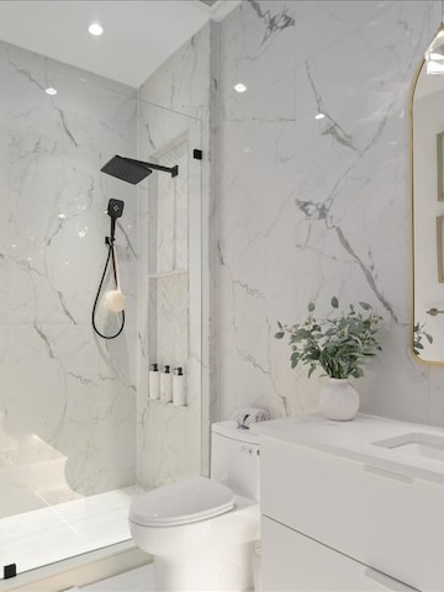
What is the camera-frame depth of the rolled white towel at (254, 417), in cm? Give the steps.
Edge pixels: (236, 424), (267, 410)
True span parallel to the image plane ≈ 15.2 cm
Apparent span = √((267 − 236)² + (424 − 410)²) = 34 px
Focal length ≈ 470 px
Distance from the camera = focal length × true span ÷ apparent span = 470 × 15.2 ÷ 34 = 210.1 cm
